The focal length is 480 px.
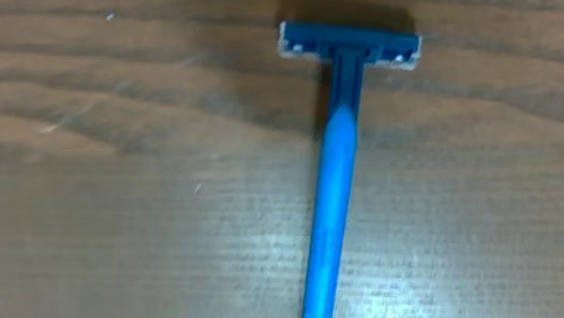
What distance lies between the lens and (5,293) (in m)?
0.185

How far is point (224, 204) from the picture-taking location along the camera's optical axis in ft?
0.551

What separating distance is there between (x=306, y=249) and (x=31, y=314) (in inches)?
4.40

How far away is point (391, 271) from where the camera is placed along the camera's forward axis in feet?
0.553

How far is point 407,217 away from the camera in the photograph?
163 mm

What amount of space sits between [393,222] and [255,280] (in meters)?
0.054

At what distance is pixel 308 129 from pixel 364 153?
20 millimetres

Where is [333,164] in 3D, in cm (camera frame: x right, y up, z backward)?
(1.6, -0.2, -14.3)

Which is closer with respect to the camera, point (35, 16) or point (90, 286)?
point (35, 16)

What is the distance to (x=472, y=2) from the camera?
0.145 meters

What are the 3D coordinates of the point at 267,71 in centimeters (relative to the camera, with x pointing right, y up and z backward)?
(-0.5, 2.8, -15.6)

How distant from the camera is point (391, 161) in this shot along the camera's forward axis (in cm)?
15.9

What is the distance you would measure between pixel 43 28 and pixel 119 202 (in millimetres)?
63

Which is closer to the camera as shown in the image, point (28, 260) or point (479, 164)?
point (479, 164)

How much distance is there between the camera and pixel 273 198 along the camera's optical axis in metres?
0.166

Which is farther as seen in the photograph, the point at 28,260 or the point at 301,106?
the point at 28,260

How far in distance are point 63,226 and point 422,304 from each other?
135 mm

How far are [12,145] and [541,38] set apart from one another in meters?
0.180

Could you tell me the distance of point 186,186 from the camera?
0.168 metres

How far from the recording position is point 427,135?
15.6cm

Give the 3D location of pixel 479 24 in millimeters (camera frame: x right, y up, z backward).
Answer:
(62, 42, -147)
